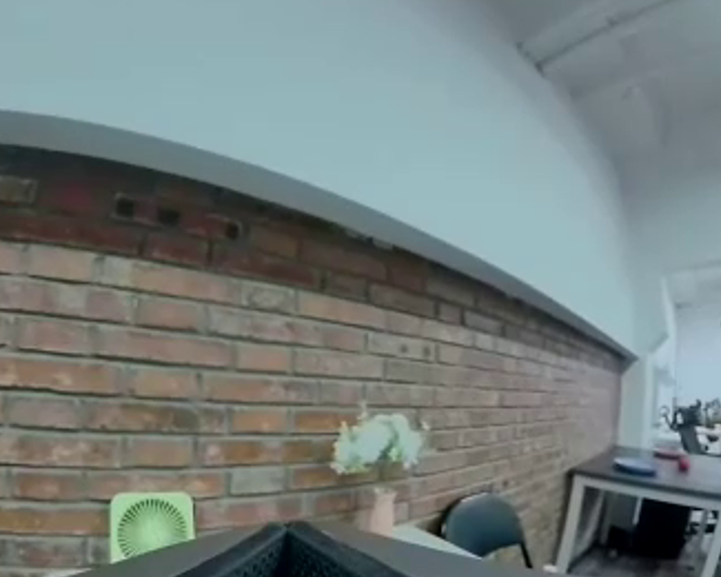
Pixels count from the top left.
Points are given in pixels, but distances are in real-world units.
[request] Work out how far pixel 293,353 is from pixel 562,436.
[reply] 145.5 cm
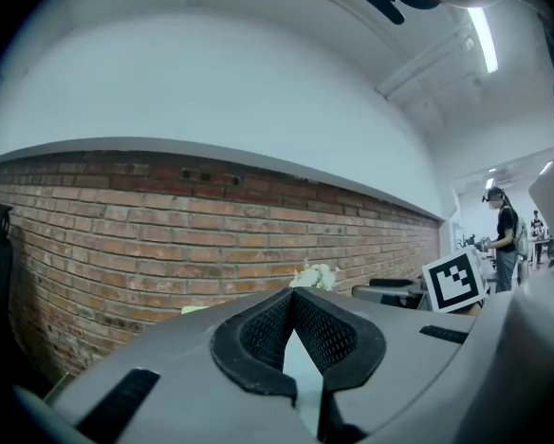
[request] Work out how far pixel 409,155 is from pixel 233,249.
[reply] 168.6 cm
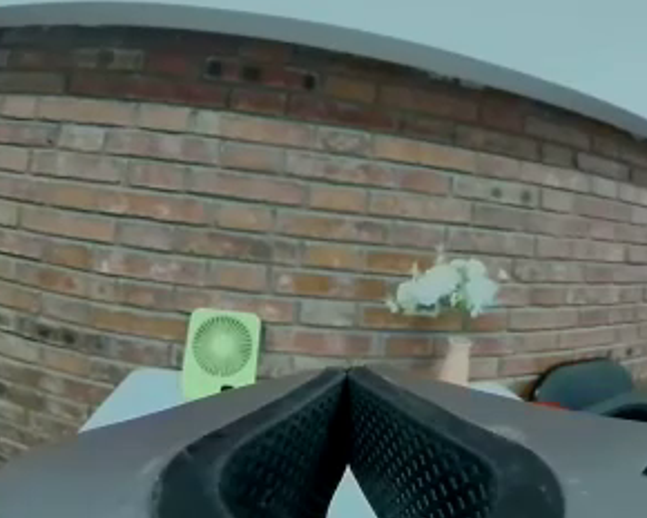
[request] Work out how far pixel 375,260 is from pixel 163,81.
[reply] 56.3 cm
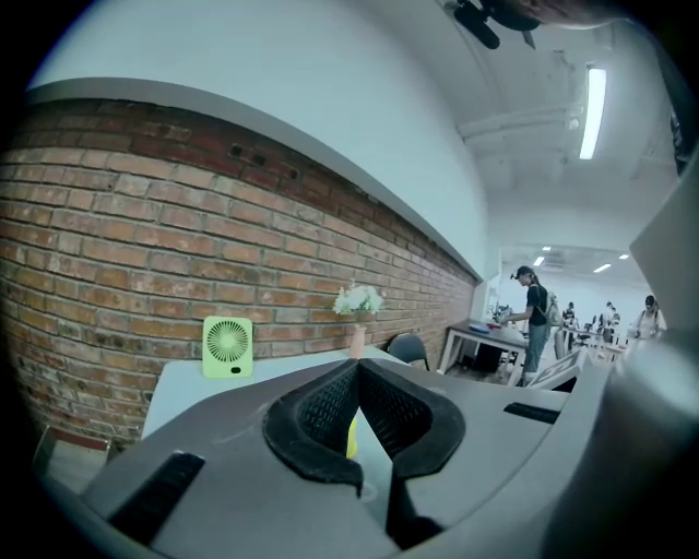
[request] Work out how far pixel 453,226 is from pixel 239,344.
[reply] 133.9 cm
